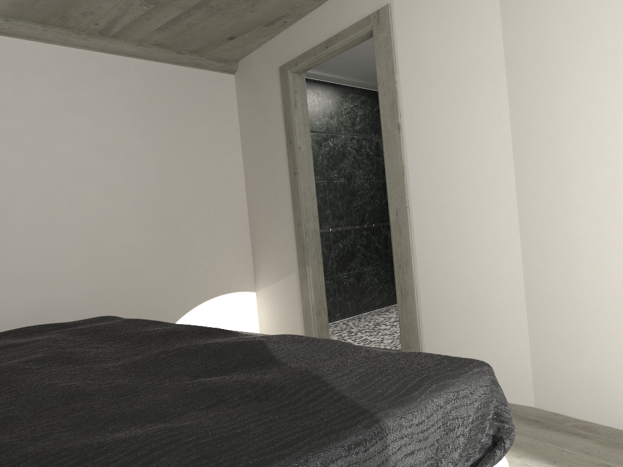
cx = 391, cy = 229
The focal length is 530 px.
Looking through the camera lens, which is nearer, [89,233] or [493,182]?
[493,182]

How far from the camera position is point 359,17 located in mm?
3689

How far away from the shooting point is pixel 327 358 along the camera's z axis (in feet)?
4.70

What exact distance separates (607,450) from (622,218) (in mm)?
1064

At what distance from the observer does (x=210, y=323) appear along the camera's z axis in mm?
4927

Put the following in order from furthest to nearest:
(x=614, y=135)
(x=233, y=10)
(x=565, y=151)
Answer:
(x=233, y=10) > (x=565, y=151) > (x=614, y=135)

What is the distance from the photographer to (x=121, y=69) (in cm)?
444

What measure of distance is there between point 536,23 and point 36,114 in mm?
3601

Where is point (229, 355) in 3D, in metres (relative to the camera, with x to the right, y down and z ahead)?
(-0.46, 0.36, 1.51)

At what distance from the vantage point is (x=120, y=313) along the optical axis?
4.32 metres

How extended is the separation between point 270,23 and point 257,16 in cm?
17

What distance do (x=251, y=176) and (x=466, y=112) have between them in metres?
2.74

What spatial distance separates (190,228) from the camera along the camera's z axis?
190 inches

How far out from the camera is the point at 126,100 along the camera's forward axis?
446cm

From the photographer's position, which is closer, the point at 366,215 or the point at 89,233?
the point at 89,233

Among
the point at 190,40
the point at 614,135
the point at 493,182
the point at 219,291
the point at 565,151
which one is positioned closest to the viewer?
the point at 614,135

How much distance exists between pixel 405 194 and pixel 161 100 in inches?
103

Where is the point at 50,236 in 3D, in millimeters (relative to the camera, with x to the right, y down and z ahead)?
(-2547, 50, 3977)

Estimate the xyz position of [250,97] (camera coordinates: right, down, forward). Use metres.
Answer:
(-1.34, -1.26, 5.06)

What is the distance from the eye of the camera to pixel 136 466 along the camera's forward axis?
82 cm

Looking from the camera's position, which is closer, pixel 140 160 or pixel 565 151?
pixel 565 151

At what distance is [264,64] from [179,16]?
0.91 meters

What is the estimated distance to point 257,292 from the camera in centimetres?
531
